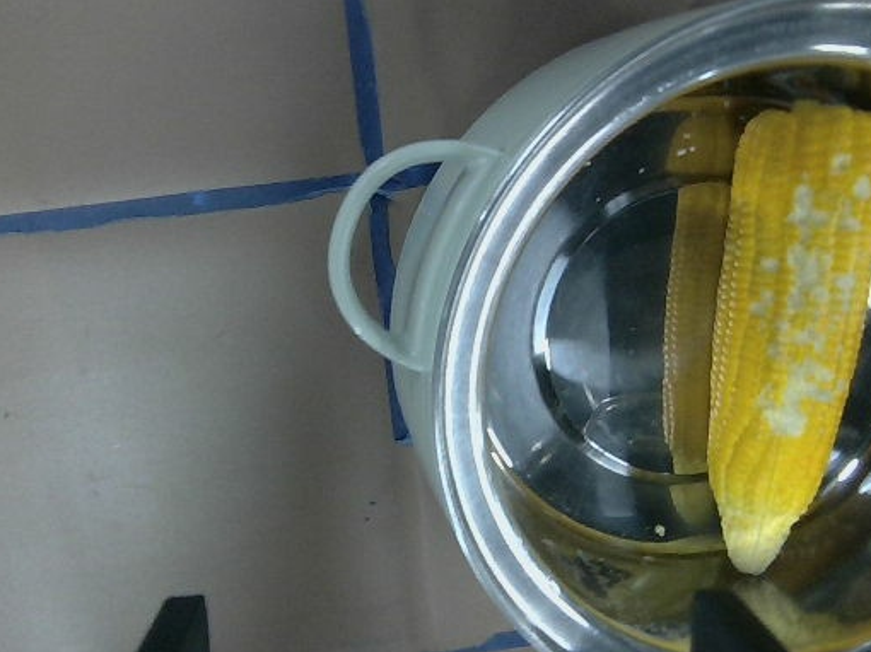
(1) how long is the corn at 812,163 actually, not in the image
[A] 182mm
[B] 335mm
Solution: A
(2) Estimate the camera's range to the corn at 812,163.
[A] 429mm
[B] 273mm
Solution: B
